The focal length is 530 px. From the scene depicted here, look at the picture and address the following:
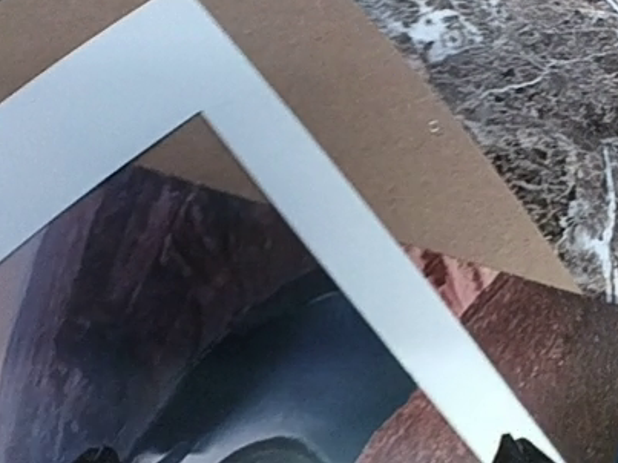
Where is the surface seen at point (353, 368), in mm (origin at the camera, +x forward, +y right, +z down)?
(178, 15, 48)

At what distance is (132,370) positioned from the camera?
167mm

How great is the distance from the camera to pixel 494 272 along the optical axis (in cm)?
19.0

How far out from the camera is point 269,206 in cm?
18.1

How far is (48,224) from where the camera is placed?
0.554 ft

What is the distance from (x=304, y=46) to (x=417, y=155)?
2.36 inches

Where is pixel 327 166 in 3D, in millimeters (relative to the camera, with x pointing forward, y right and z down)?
(186, 7, -23)

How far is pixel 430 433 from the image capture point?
179 millimetres

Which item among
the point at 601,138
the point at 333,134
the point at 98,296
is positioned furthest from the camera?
the point at 601,138

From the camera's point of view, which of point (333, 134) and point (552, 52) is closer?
point (333, 134)

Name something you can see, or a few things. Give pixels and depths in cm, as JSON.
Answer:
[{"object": "plain brown backing board", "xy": [279, 13], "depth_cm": 19.3}]

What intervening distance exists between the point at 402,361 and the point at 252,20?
0.14 m

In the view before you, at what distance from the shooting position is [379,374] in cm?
17.9

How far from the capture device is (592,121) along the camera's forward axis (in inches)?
8.33

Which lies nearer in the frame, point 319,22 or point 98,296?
point 98,296

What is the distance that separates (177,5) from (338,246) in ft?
0.36

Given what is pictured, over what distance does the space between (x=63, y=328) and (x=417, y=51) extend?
0.560 feet

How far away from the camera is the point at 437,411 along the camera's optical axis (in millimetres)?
180
